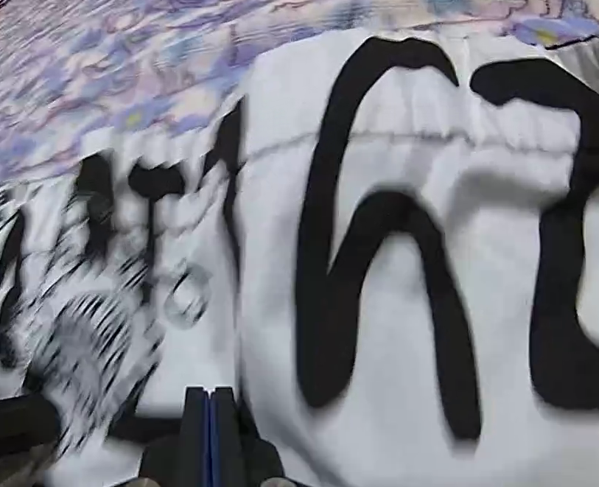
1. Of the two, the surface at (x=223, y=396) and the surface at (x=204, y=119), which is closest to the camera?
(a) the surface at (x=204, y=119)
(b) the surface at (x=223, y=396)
(b)
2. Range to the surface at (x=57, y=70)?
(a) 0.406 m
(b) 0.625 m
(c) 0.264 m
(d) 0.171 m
(a)
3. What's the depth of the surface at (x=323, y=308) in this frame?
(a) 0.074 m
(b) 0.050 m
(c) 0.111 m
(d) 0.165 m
(c)
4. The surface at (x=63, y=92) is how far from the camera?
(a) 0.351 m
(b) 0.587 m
(a)
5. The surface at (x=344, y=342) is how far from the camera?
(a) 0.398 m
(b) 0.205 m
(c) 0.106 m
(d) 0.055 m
(c)
